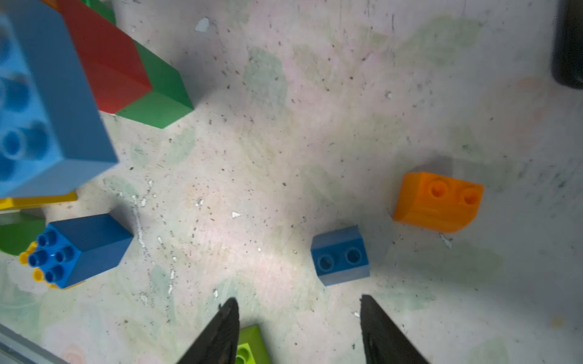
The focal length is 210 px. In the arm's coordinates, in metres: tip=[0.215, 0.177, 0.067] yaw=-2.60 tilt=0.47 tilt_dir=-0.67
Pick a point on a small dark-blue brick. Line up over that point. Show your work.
Small dark-blue brick: at (340, 256)
Going straight down, the gripper lands at: (309, 259)
Offset right in the image ≈ 0.021 m
Offset up in the image ≈ 0.014 m
Image right, in the arm's axes = (cos(yaw), sin(yaw)) = (cos(-2.60), sin(-2.60)) = (-0.857, -0.516)
Image up, in the arm's axes = (-sin(yaw), cos(yaw)) = (0.516, -0.857)
Move = offset right × image right + offset up × image up = 0.021 × (-0.857, -0.516) + 0.014 × (0.516, -0.857) = (-0.011, -0.023) m
New position = tip + move = (0.215, 0.177) + (-0.011, -0.023) = (0.204, 0.154) m
Length of the move = √((-0.011)² + (-0.023)²) = 0.025 m
Lined up before moving (within 0.02 m)? 0.025 ≥ 0.02, so no
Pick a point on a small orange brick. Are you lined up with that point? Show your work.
Small orange brick: at (438, 202)
Going straight down, the gripper lands at: (309, 259)
Offset right in the image ≈ 0.072 m
Offset up in the image ≈ 0.044 m
Image right, in the arm's axes = (cos(yaw), sin(yaw)) = (cos(-2.60), sin(-2.60)) = (-0.857, -0.516)
Image up, in the arm's axes = (-sin(yaw), cos(yaw)) = (0.516, -0.857)
Move = offset right × image right + offset up × image up = 0.072 × (-0.857, -0.516) + 0.044 × (0.516, -0.857) = (-0.039, -0.075) m
New position = tip + move = (0.215, 0.177) + (-0.039, -0.075) = (0.176, 0.102) m
Length of the move = √((-0.039)² + (-0.075)²) = 0.085 m
Lined up (within 0.02 m)? 0.085 ≥ 0.02, so no
